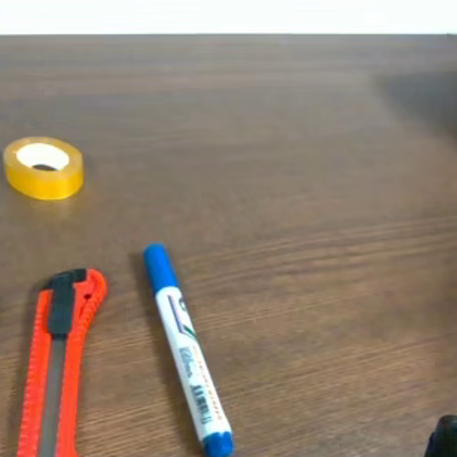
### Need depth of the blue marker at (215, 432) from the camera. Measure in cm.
22.6

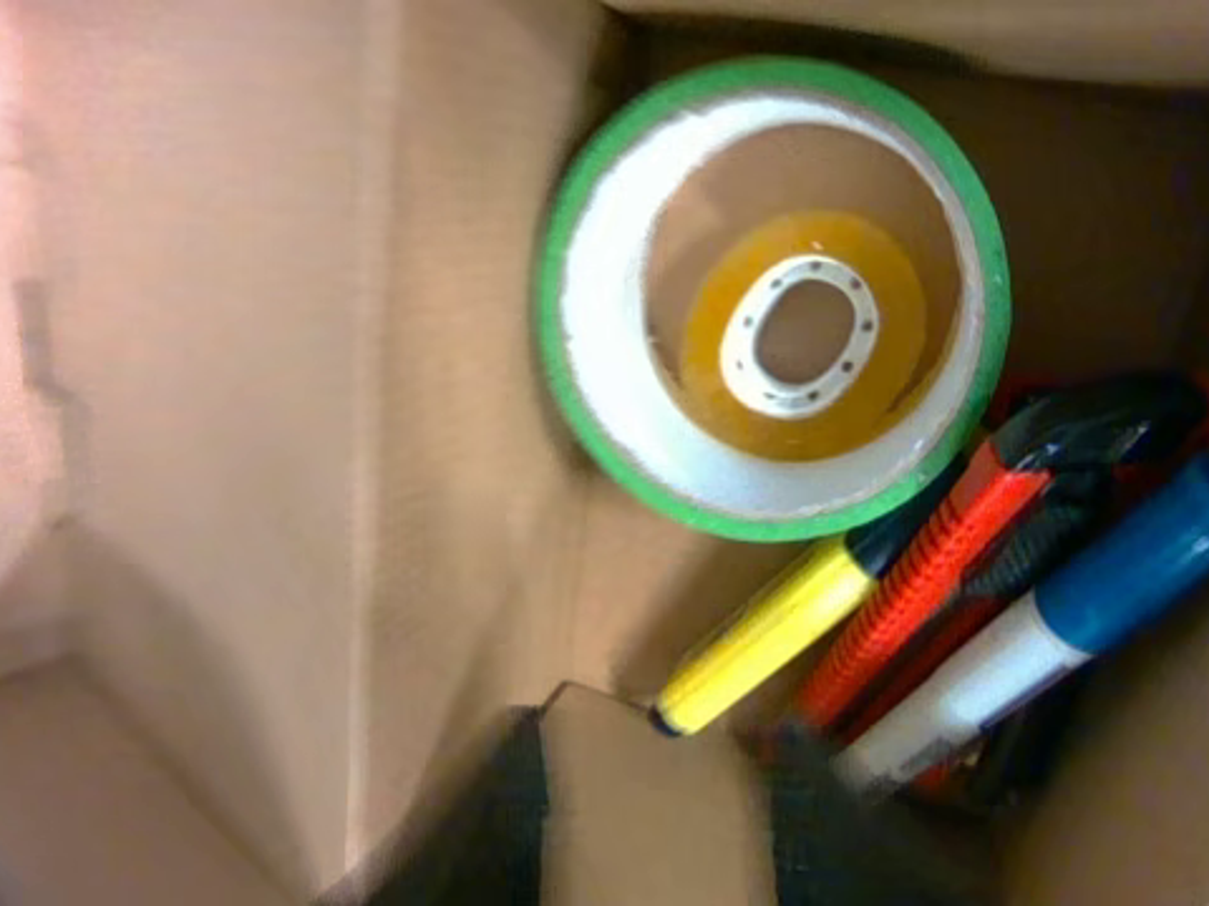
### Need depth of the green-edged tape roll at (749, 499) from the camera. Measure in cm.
17.5

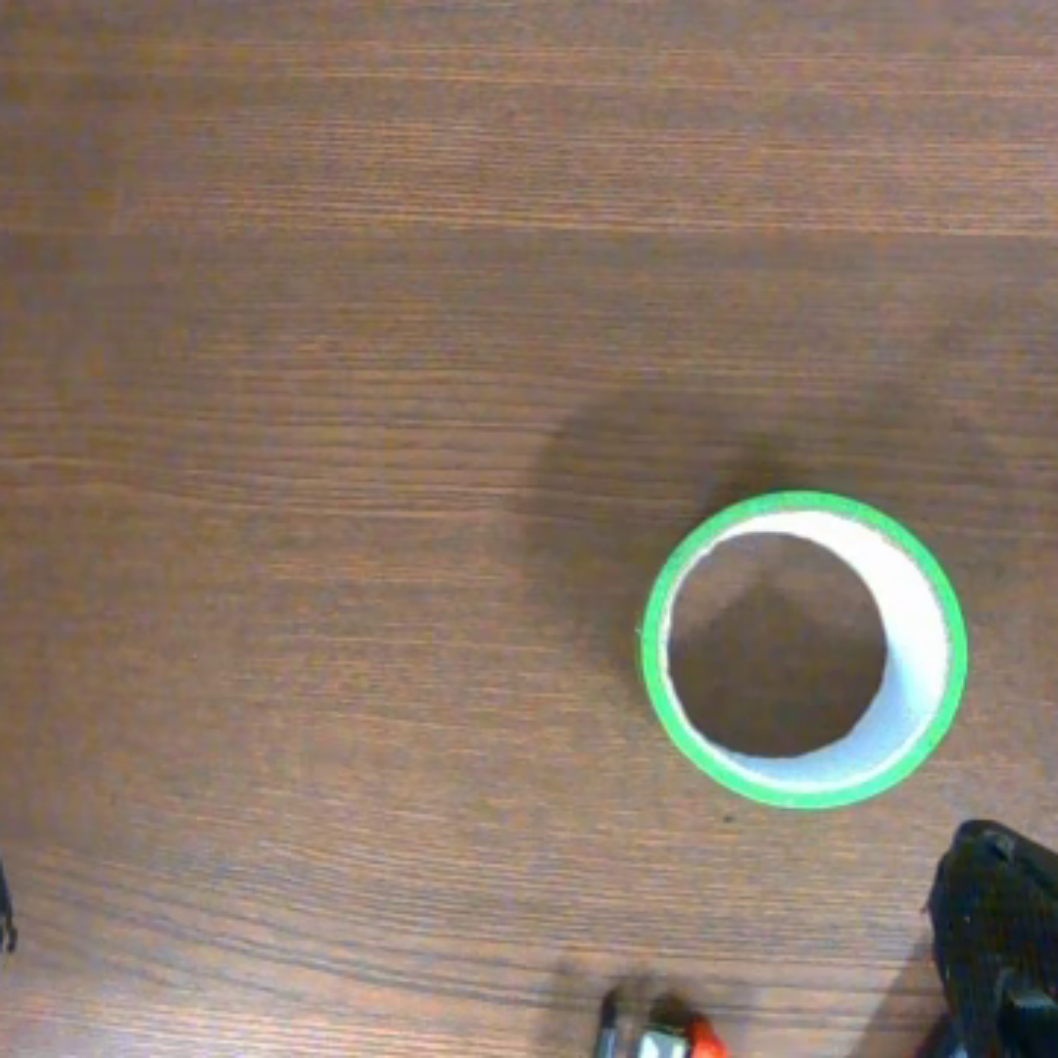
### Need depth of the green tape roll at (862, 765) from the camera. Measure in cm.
27.2

